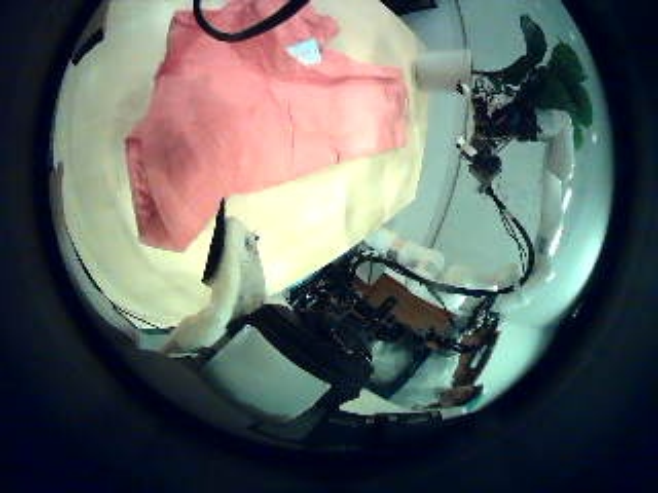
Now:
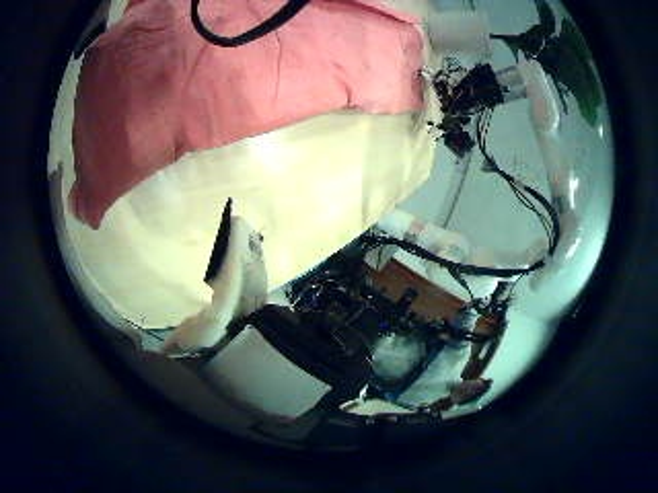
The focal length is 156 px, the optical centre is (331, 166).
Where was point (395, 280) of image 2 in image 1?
[386, 293]
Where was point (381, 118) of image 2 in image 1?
[366, 158]
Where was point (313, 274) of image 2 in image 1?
[307, 285]
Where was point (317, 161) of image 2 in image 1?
[315, 195]
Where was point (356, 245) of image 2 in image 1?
[346, 260]
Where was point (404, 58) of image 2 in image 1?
[388, 108]
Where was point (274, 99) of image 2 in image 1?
[291, 164]
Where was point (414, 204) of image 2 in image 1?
[404, 222]
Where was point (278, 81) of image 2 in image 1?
[293, 152]
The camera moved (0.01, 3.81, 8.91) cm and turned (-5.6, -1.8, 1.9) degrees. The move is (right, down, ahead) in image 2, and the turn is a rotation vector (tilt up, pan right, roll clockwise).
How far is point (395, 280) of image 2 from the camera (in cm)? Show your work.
In image 1: (386, 293)
Lens distortion: too large to triangulate
Estimated depth ~ 127.2 cm
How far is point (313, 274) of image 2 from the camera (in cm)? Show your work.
In image 1: (307, 285)
Lens distortion: too large to triangulate
Estimated depth ~ 40.8 cm
